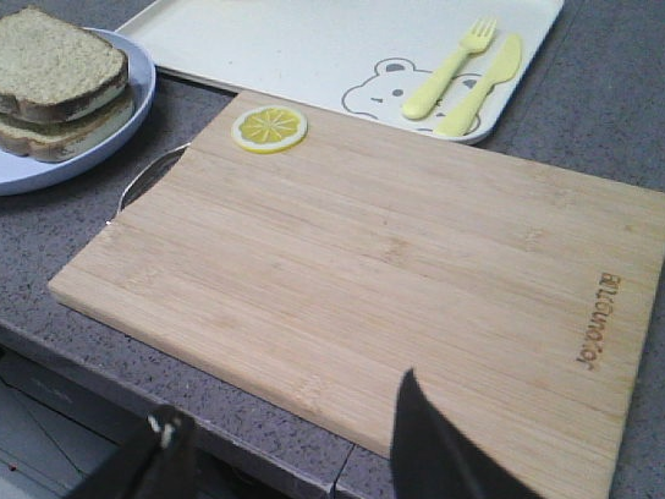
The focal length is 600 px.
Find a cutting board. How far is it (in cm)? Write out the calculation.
Location: (367, 253)
Opposite edges: (102, 230), (639, 363)
Apparent span = sqrt((639 - 102)^2 + (363 - 230)^2) = 553 px
Actual span ≈ 32.9 cm
Distance = focal length * actual span / apparent span = 600 * 32.9 / 553 = 35.7 cm
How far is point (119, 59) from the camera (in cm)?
49.5
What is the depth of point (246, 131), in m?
0.464
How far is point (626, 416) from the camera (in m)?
0.296
